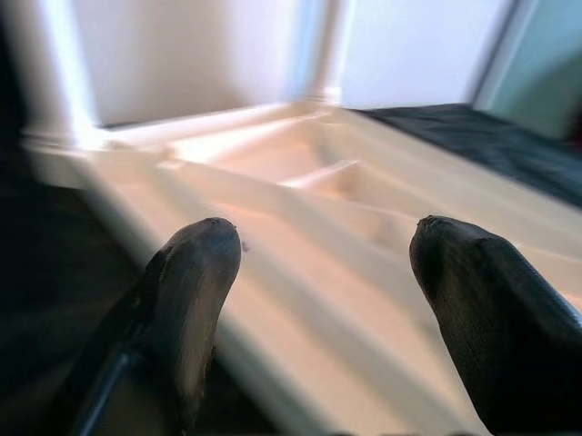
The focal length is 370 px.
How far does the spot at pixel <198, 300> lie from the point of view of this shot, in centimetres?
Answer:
That's 7.1 cm.
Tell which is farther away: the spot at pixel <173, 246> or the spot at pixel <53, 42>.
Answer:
The more distant is the spot at pixel <53, 42>.
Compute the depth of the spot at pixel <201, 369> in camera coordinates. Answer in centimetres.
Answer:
It's 7.3 cm away.
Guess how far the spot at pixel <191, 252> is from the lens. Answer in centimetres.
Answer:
Depth: 7.6 cm.
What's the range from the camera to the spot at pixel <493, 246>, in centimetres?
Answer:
It's roughly 7.2 cm from the lens.
